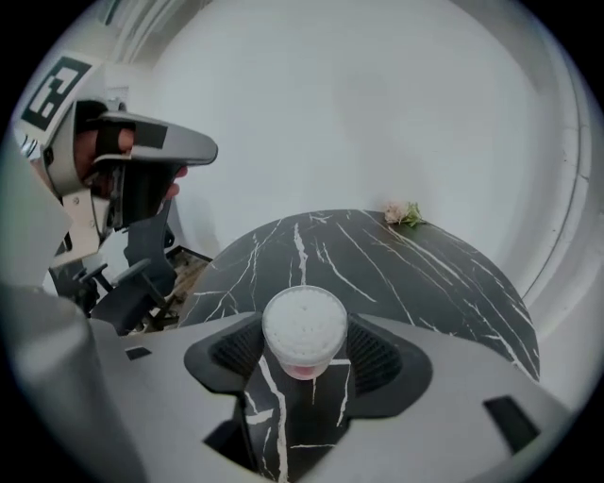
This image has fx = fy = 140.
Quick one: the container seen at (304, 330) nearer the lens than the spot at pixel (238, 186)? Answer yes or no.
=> yes
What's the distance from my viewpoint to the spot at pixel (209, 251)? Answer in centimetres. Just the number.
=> 142.8
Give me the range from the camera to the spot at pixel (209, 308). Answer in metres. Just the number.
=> 0.214
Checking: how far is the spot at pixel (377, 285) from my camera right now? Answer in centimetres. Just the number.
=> 24.9
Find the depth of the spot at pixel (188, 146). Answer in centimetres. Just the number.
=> 9.3
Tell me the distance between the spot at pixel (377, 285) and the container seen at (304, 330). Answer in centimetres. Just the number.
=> 22.0
